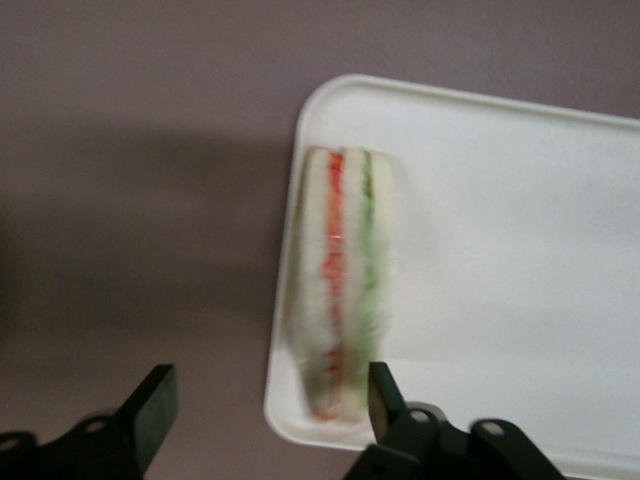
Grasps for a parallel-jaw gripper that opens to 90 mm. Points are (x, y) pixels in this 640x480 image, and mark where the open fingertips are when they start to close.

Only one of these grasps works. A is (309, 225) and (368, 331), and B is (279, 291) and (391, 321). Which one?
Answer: B

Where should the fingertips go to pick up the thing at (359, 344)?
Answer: [[275, 275], [404, 287]]

